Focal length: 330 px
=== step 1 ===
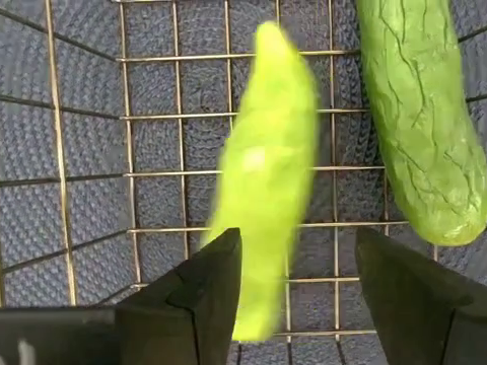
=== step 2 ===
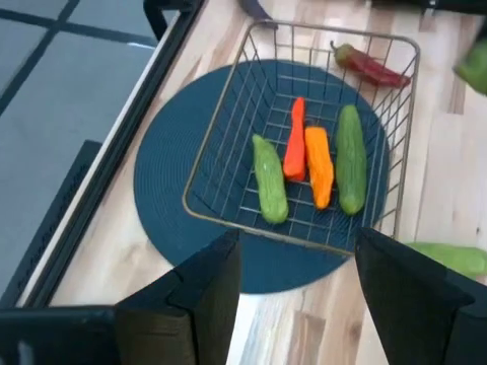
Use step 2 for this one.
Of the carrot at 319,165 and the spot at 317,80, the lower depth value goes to the carrot at 319,165.
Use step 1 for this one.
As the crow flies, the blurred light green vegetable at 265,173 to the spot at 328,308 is 8.6 centimetres.
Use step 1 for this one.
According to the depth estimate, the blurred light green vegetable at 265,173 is 13.0 centimetres from the camera.
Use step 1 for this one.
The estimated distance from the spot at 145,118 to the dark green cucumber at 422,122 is 12.8 centimetres.
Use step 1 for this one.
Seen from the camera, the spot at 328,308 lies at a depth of 16.7 centimetres.
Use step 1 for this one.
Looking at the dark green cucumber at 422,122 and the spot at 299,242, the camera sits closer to the dark green cucumber at 422,122.
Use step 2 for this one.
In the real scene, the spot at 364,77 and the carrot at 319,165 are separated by 18.6 centimetres, point to point.
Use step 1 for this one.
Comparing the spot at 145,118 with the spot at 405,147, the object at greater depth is the spot at 145,118.
